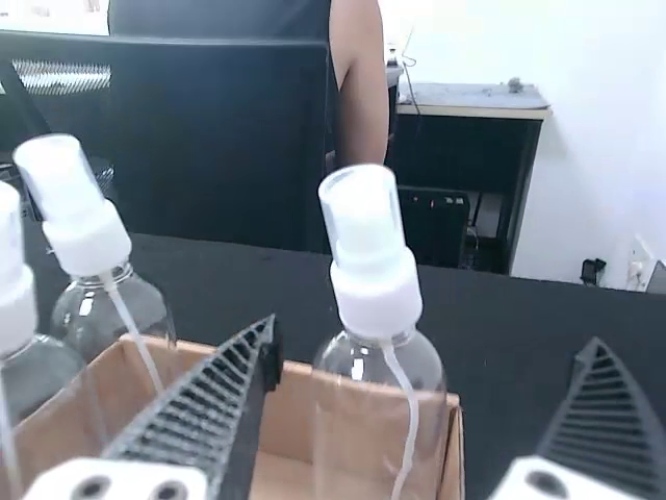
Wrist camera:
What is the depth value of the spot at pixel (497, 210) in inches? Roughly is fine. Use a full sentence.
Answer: The scene depth at the spot at pixel (497, 210) is 59 inches.
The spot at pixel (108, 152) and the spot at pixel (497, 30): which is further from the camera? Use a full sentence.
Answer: Comparing the spot at pixel (108, 152) with the spot at pixel (497, 30), the object at greater depth is the spot at pixel (497, 30).
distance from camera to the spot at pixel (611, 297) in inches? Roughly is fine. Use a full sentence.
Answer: Seen from the camera, the spot at pixel (611, 297) lies at a depth of 13 inches.
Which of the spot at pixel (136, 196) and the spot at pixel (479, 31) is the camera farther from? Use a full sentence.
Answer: For the spot at pixel (136, 196) versus the spot at pixel (479, 31), the deeper object is the spot at pixel (479, 31).
